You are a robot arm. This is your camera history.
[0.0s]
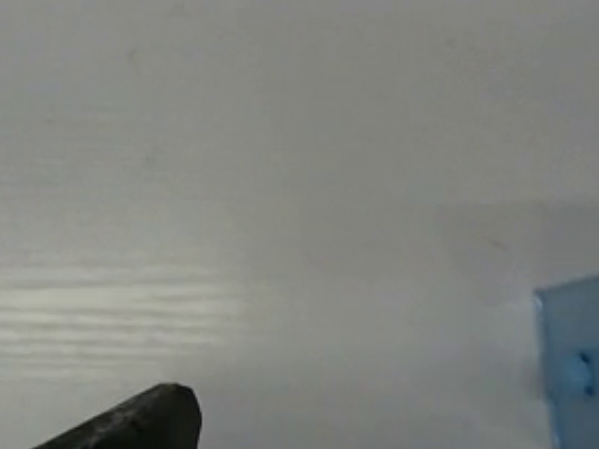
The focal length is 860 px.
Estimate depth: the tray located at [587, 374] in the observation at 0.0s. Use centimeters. 30.8
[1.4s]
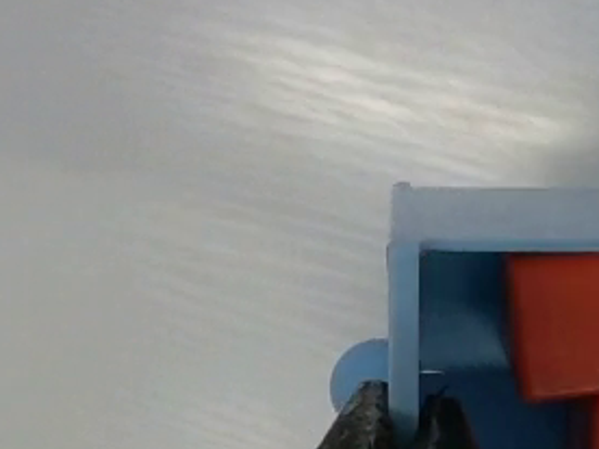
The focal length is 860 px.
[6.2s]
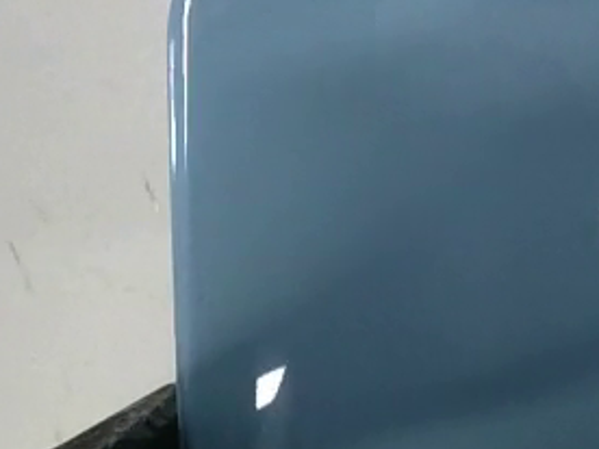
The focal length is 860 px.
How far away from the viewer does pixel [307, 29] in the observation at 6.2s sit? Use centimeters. 10.5
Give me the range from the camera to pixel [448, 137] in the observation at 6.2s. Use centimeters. 10.5
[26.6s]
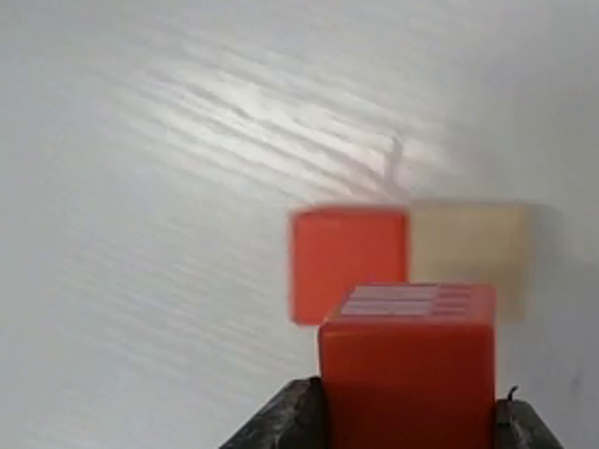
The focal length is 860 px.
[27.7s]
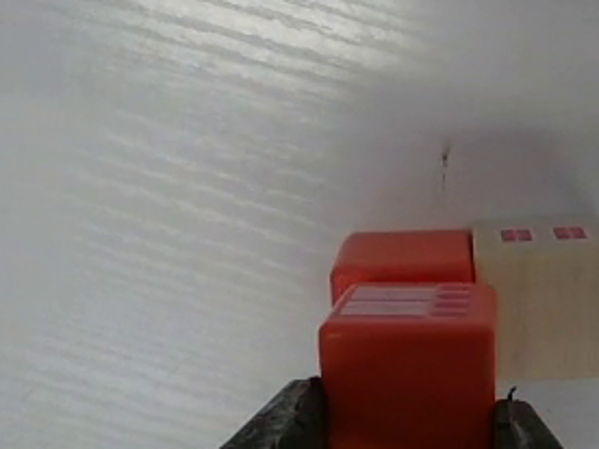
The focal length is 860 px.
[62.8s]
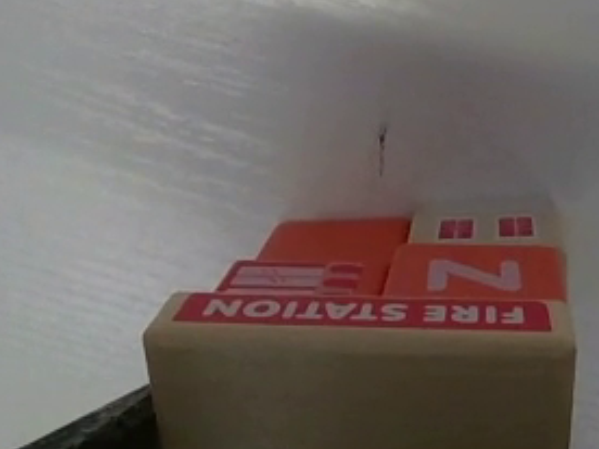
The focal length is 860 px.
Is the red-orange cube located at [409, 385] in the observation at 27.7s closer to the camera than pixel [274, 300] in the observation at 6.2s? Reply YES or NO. NO
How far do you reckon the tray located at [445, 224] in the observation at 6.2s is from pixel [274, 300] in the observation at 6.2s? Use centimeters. 2.5
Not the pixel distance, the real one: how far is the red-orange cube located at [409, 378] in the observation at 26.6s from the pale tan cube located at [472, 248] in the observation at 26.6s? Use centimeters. 8.0
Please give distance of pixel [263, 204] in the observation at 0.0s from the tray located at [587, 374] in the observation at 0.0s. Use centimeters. 14.1
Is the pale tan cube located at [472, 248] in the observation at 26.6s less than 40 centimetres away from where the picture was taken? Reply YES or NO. YES
